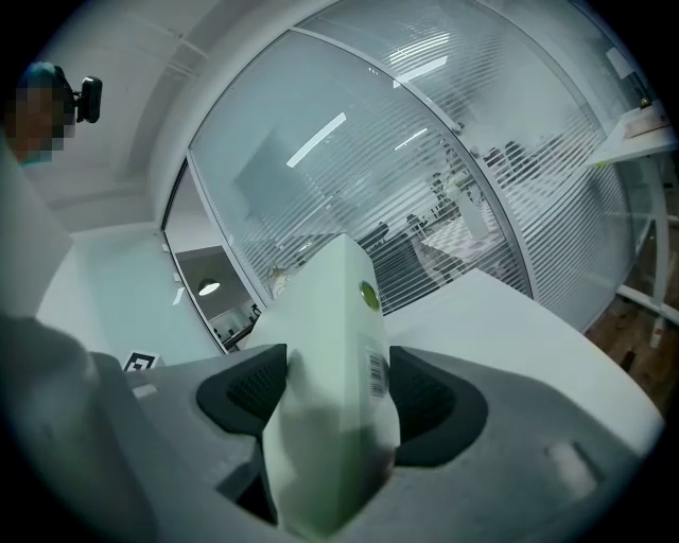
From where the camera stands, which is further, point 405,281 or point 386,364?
point 405,281

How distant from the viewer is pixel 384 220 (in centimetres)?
51.1

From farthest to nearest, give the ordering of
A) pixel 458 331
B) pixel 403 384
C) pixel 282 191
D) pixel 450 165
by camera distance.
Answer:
pixel 282 191 → pixel 450 165 → pixel 458 331 → pixel 403 384

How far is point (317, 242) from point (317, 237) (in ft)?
0.066

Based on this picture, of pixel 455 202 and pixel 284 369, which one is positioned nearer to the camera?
pixel 284 369

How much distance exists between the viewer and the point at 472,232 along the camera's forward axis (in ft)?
1.413

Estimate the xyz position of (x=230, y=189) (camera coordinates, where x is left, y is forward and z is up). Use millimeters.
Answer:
(541, 674, 410)

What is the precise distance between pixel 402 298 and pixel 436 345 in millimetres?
268

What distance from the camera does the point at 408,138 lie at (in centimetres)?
40.9

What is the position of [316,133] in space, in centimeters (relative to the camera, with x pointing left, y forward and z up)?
(7.8, 49.1, 51.4)

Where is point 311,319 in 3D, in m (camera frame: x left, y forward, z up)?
(0.017, 0.103, -0.033)

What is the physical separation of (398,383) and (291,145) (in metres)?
0.753

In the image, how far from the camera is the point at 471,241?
1.436 feet

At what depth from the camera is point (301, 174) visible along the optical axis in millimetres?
552

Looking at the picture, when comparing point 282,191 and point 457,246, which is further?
point 282,191

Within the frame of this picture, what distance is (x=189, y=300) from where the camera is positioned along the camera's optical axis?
1.114 metres

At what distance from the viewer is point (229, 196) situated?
686 millimetres

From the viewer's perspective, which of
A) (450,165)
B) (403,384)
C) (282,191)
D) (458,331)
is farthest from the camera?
(282,191)

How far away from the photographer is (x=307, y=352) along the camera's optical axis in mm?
89

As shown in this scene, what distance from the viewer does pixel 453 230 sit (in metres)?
0.450

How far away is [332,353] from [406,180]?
553 millimetres

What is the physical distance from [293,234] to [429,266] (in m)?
0.521

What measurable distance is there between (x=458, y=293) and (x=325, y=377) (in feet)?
1.551
